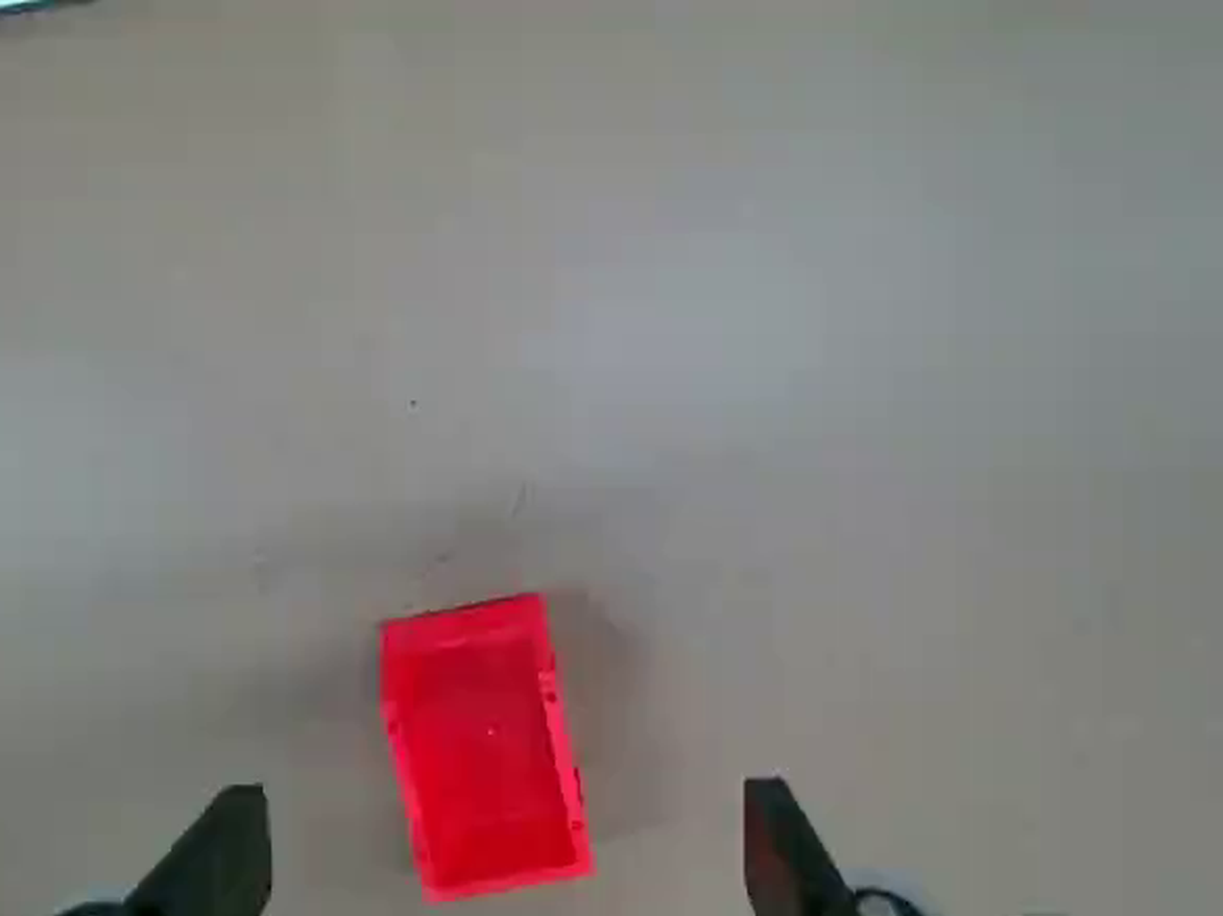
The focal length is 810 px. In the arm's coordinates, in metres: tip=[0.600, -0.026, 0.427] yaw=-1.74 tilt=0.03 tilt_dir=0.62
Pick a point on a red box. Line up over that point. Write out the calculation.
Red box: at (468, 683)
Going straight down, the gripper lands at: (562, 528)
Gap right in the image ≈ -0.069 m
Gap up in the image ≈ -0.112 m
Image right, in the arm's axes = (cos(yaw), sin(yaw)) = (cos(-1.74), sin(-1.74)) = (-0.168, -0.986)
Image up, in the arm's axes = (-sin(yaw), cos(yaw)) = (0.986, -0.168)
Move = gap right × image right + gap up × image up = -0.069 × (-0.168, -0.986) + (-0.112) × (0.986, -0.168) = (-0.099, 0.087) m
Target = tip + move = (0.600, -0.026) + (-0.099, 0.087) = (0.501, 0.061) m
Length of the move = √((-0.099)² + 0.087²) = 0.132 m
Lined up to begin with (within 0.02 m)? 0.132 ≥ 0.02, so no
